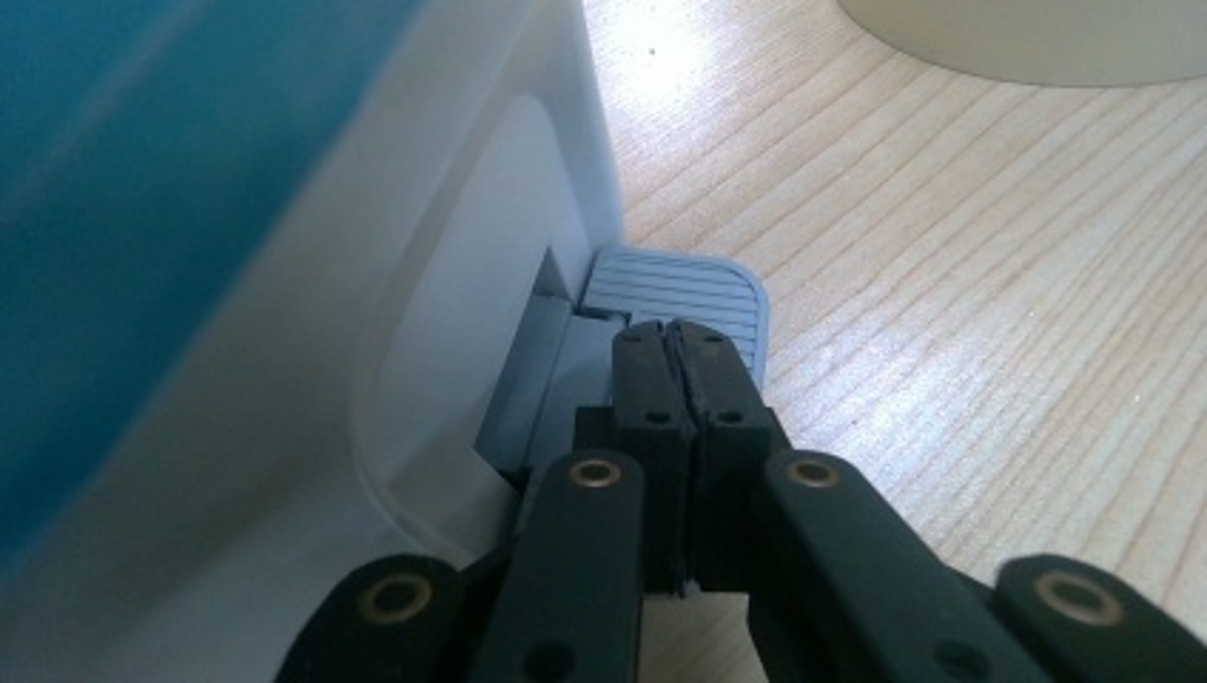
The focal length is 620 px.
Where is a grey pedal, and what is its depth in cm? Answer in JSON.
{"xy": [678, 286], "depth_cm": 12.6}
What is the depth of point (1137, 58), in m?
0.14
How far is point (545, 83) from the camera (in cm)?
9.5
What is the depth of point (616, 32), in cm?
19.8
